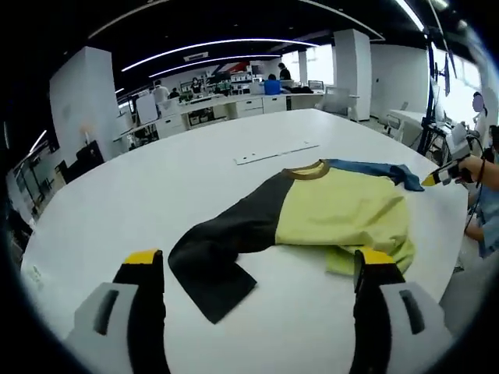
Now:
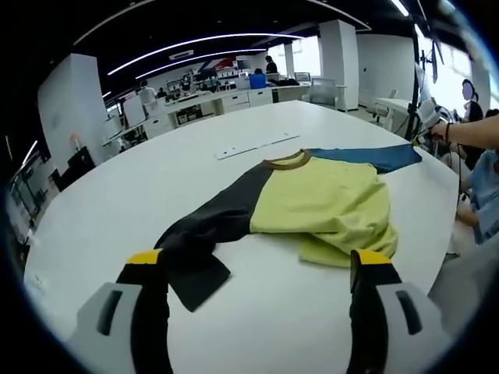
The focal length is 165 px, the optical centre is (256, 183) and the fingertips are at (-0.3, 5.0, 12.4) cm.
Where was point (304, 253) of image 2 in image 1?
[331, 266]
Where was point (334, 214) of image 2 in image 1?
[358, 227]
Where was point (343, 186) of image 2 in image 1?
[364, 199]
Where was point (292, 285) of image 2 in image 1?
[319, 298]
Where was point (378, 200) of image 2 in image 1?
[397, 213]
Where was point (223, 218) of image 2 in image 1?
[246, 228]
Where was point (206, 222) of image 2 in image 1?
[228, 230]
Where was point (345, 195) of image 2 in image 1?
[366, 207]
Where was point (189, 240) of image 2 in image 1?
[211, 248]
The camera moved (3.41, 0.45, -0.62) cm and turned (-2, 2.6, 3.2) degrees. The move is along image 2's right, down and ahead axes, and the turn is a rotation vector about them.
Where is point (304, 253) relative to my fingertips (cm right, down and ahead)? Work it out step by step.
Match in image 1: (331, 266)
Lens distortion: too large to triangulate
Estimated depth ≈ 21.5 cm
Right of the camera ≈ 6.9 cm
Down from the camera ≈ 9.9 cm
From the fingertips = (right, down, depth) - fingertips = (6.9, 9.9, 21.5) - (-0.3, 5.0, 12.4) = (7.2, 4.9, 9.1) cm
Would closing now pinch that exact spot? no
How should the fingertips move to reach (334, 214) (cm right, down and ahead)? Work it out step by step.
Match in image 1: (358, 227)
Lens distortion: too large to triangulate
Estimated depth ≈ 26.1 cm
Right of the camera ≈ 13.4 cm
Down from the camera ≈ 5.4 cm
From the fingertips = (right, down, depth) - fingertips = (13.4, 5.4, 26.1) - (-0.3, 5.0, 12.4) = (13.7, 0.4, 13.7) cm
Would closing now pinch that exact spot? no
